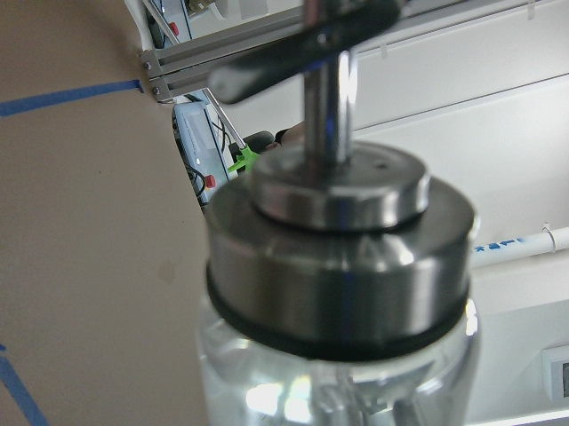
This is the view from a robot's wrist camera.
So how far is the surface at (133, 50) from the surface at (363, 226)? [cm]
45.7 centimetres or so.

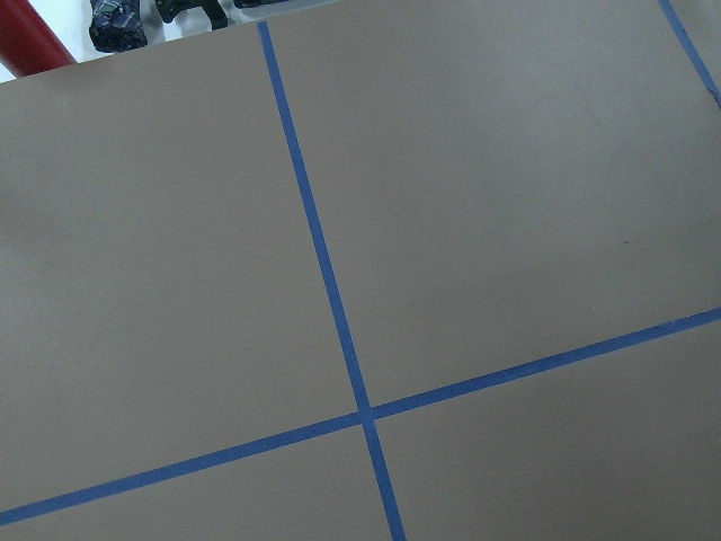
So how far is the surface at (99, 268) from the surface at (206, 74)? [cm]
21.4 centimetres or so.

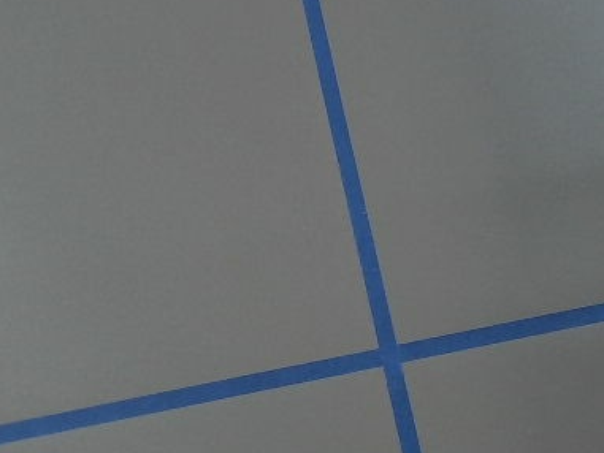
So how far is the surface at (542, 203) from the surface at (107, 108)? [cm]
25.9 centimetres or so.

